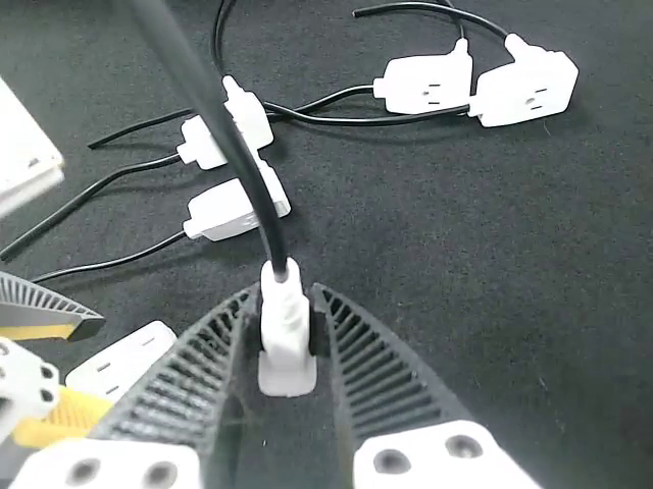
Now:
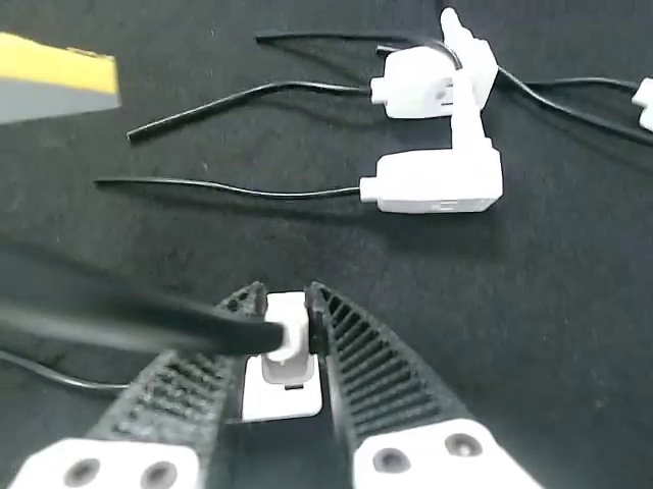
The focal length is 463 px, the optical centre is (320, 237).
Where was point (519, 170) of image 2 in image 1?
[310, 174]
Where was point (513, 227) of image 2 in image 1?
[314, 217]
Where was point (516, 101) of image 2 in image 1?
[297, 124]
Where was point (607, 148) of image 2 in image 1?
[369, 135]
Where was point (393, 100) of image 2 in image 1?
[201, 156]
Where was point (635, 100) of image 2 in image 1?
[375, 95]
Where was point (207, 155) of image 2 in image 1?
[68, 249]
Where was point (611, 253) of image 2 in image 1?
[387, 209]
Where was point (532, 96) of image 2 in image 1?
[303, 117]
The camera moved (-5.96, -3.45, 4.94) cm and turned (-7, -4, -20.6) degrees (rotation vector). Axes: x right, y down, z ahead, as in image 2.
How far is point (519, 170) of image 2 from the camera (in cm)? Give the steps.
Same point in image 1: (310, 174)
Lens distortion: small
Corrected for the turn = (310, 174) rotated by (7, 4, 20.6) degrees = (376, 122)
Parallax in x = 376 - 519 = -143 px
Pixels from centre = 376 - 320 = 56 px
Depth = (focal length · move right - pixels from centre · move ahead) / parallax = (463 · (-5.96) - 56 · 4.94) / (-143) = (-2759.48 - 276.64) / (-143) = -3036.12 / (-143) = 21.2 cm
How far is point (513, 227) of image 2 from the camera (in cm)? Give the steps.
Same point in image 1: (314, 217)
Lens distortion: small
Corrected for the turn = (314, 217) rotated by (7, 4, 20.6) degrees = (364, 166)
Parallax in x = 364 - 513 = -149 px
Pixels from centre = 364 - 320 = 44 px
Depth = (focal length · move right - pixels from centre · move ahead) / parallax = (463 · (-5.96) - 44 · 4.94) / (-149) = (-2759.48 - 217.36) / (-149) = -2976.84 / (-149) = 20.0 cm
